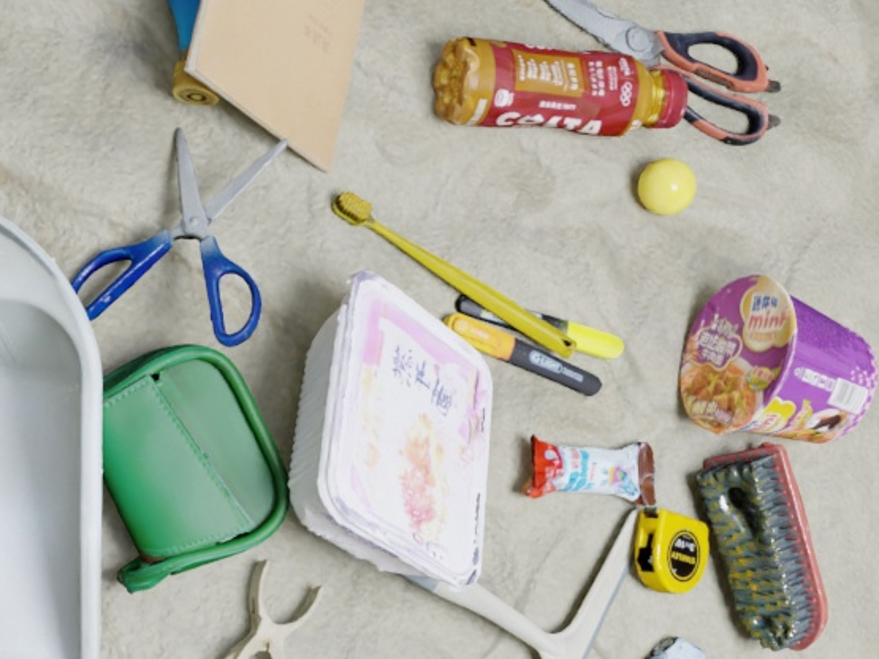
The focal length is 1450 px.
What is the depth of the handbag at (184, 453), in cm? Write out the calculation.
Edges: (181, 345), (181, 573)
Real size across the line of sight ≈ 13.6 cm
Apparent size = 573 − 345 = 228 px
Depth = focal length × real size ÷ apparent size = 1450 × 13.6 ÷ 228 = 86.5 cm
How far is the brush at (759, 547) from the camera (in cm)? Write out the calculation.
Edges: (733, 451), (798, 650)
Real size across the line of sight ≈ 14.6 cm
Apparent size = √((798 − 733)² + (650 − 451)²) = 209 px
Depth = focal length × real size ÷ apparent size = 1450 × 14.6 ÷ 209 = 101.3 cm
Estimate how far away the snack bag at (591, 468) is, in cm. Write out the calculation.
Edges: (531, 466), (653, 476)
Real size across the line of sight ≈ 8.4 cm
Apparent size = √((653 − 531)² + (476 − 466)²) = 122 px
Depth = focal length × real size ÷ apparent size = 1450 × 8.4 ÷ 122 = 99.8 cm
